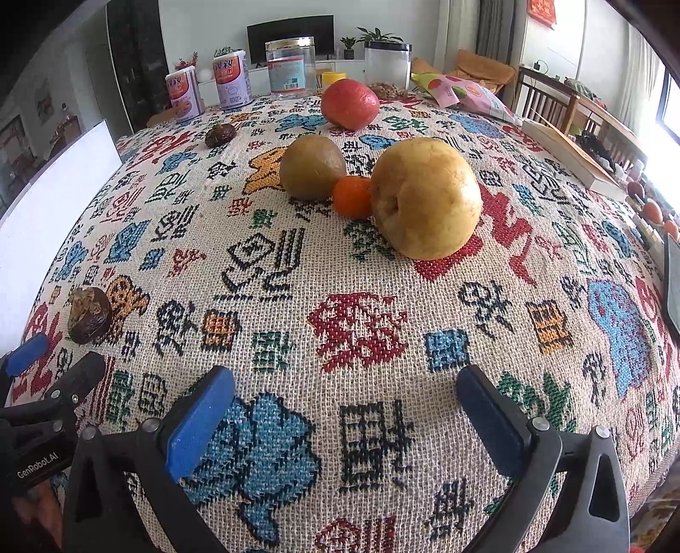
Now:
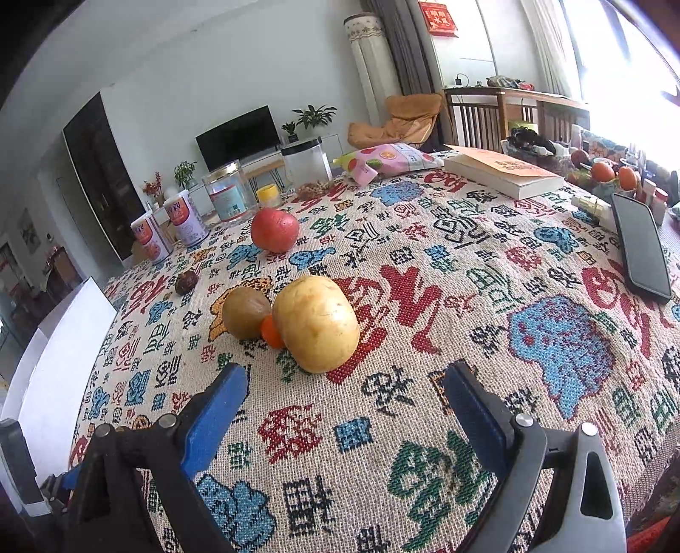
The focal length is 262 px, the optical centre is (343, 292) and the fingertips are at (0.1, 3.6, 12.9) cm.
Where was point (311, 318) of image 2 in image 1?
[452, 182]
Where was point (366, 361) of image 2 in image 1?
[462, 265]
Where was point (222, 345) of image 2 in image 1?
[262, 200]
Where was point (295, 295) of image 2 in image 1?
[431, 148]
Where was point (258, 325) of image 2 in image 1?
[331, 183]
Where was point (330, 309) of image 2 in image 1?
[469, 182]
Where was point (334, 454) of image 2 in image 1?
[422, 371]
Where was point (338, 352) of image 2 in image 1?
[459, 238]
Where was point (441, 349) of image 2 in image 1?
[537, 283]
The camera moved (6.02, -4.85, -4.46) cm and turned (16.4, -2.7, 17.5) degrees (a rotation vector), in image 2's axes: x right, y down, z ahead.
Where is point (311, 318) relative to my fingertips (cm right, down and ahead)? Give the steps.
Same point in image 1: (452, 182)
Lens distortion: noticeable, but triangulation still works here
Corrected for the turn = (452, 182) rotated by (-16.4, 2.7, -17.5) degrees = (431, 234)
Disparity in x = 431 − 311 = 120 px
Pixels from centre = 431 − 343 = 88 px
Depth = (focal length × move right − pixels from centre × move ahead) ÷ disparity = (262 × 6.02 − 88 × (-4.46)) ÷ 120 = (1577.24 − (-392.48)) ÷ 120 = 1969.72 ÷ 120 = 16.4 cm
Right of the camera = (x − centre x) × depth ÷ focal length = (311 − 343) × 16.4 ÷ 262 = -2.0 cm
Down from the camera = (y − centre y) × depth ÷ focal length = (318 − 292) × 16.4 ÷ 262 = 1.6 cm
From the fingertips = (right, down, depth) − fingertips = (-2.0, 1.6, 16.4) − (0.1, 3.6, 12.9) = (-2.1, -2.0, 3.5) cm
Would the fingertips close on that exact spot? no
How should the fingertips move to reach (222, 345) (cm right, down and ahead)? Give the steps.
Same point in image 1: (262, 200)
Lens distortion: too large to triangulate
Depth ≈ 24.2 cm
Right of the camera ≈ -12.4 cm
Down from the camera ≈ 5.3 cm
From the fingertips = (right, down, depth) − fingertips = (-12.4, 5.3, 24.2) − (0.1, 3.6, 12.9) = (-12.5, 1.7, 11.3) cm
Would the fingertips close on that exact spot? no
